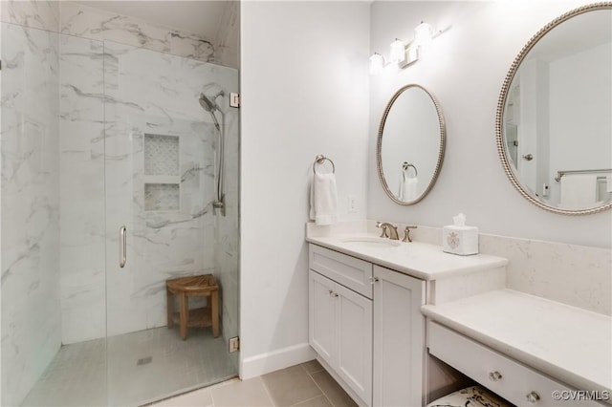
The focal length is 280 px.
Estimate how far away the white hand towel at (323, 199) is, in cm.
190.3
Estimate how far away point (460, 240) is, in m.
1.375
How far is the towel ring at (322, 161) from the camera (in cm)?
201.4
